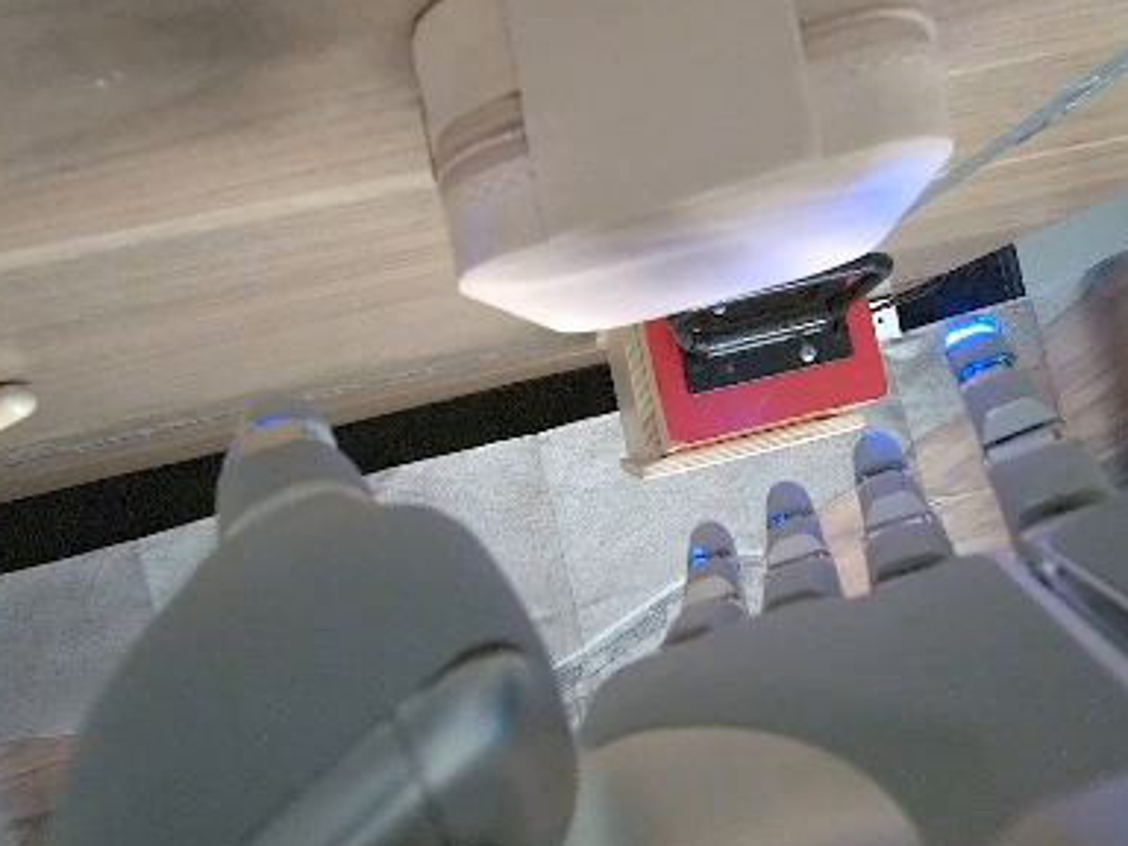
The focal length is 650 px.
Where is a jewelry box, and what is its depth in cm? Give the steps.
Location: (680, 95)
Edge pixels: (432, 160), (934, 40)
Span in the image = √((934 − 432)² + (160 − 40)²) = 516 px
Real span ≈ 8.9 cm
Depth = focal length × real span / span in the image = 650 × 8.9 / 516 = 11.2 cm
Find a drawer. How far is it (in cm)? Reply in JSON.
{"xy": [753, 380], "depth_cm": 33.1}
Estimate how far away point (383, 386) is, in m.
0.555
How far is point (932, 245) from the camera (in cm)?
51.0
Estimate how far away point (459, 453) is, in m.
0.741
